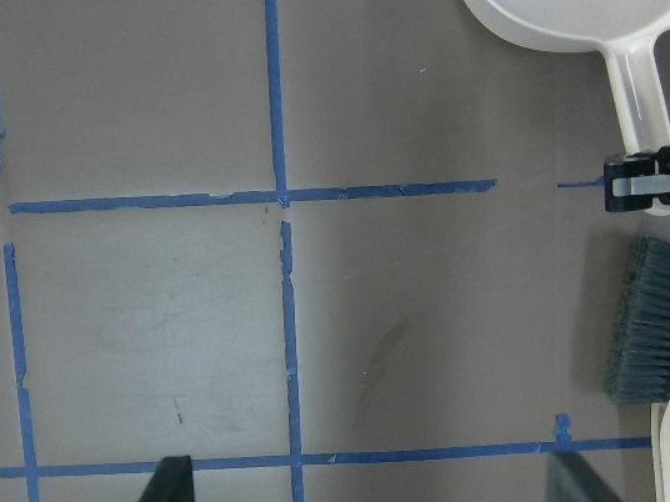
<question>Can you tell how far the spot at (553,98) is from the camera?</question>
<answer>Maybe 0.498 m.</answer>
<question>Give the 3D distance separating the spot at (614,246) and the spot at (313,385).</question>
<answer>Around 0.291 m.</answer>
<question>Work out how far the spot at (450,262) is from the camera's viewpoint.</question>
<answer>The depth is 0.509 m.</answer>
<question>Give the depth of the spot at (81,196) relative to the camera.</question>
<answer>Around 0.493 m.</answer>
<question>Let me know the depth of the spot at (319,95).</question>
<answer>The camera is 0.492 m from the spot at (319,95).</answer>
